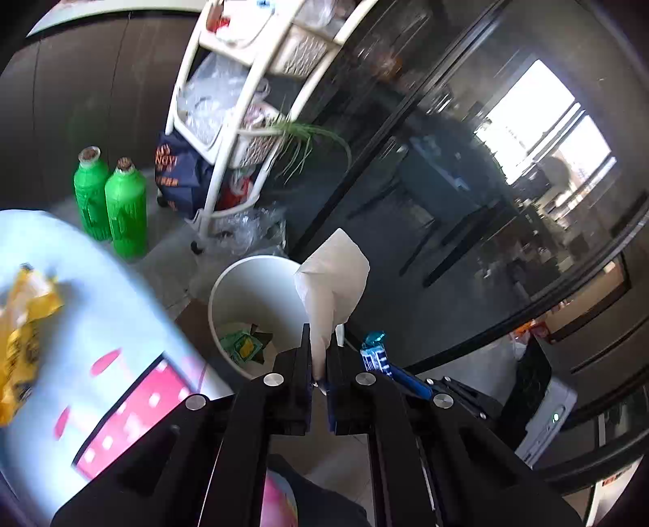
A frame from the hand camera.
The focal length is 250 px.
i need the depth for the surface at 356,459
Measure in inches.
27.5
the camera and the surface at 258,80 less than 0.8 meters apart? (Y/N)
Y
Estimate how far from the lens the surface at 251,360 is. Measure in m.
0.475
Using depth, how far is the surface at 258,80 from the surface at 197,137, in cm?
26.9
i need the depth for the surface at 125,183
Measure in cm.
46.1
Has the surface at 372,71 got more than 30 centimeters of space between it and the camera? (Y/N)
Y
